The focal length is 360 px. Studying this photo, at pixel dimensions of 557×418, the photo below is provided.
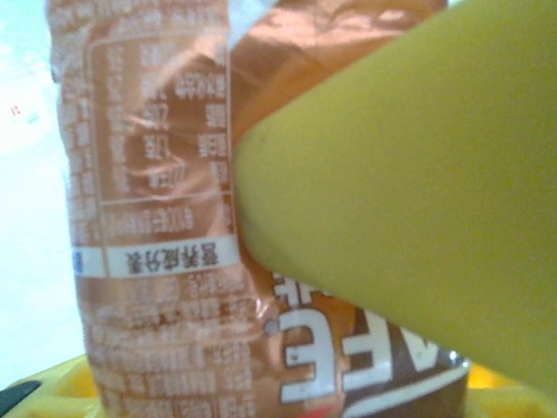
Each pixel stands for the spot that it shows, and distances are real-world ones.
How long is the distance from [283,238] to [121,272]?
2.5 centimetres

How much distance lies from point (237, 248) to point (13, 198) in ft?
0.629

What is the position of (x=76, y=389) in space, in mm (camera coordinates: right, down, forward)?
(-37, 33, 64)

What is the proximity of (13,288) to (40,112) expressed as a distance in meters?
0.106

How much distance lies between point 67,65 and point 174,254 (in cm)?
3.3

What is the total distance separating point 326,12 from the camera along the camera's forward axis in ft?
0.183

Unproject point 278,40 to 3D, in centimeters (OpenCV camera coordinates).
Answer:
(0.0, -2.6, 5.5)

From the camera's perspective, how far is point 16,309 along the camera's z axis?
17.1 cm

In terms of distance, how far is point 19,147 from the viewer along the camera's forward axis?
0.659 feet

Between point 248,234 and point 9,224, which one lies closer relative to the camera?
point 248,234

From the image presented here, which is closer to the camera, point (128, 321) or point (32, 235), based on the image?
point (128, 321)

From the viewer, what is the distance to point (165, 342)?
0.052m

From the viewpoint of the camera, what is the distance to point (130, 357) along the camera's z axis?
52 millimetres

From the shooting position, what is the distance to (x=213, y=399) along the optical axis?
0.172ft

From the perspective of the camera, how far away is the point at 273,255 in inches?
2.06

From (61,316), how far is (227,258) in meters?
0.167

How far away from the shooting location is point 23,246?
0.599ft

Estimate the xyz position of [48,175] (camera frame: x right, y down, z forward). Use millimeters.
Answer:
(-131, -19, 202)

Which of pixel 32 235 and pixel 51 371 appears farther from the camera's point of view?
pixel 32 235

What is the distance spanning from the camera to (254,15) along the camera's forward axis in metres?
0.054

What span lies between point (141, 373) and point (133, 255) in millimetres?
17
